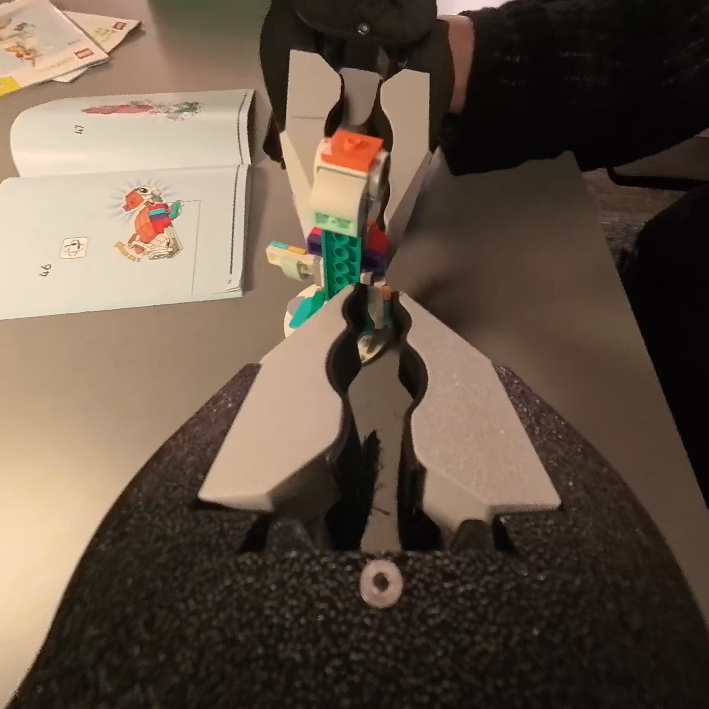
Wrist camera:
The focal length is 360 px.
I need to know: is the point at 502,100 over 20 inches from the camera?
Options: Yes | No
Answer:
No
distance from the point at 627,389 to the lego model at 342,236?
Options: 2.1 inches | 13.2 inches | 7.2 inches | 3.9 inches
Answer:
7.2 inches
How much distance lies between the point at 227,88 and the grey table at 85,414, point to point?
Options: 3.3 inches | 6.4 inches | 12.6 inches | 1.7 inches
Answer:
12.6 inches
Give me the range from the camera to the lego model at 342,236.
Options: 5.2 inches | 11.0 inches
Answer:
5.2 inches
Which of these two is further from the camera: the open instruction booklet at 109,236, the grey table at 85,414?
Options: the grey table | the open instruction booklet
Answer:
the open instruction booklet
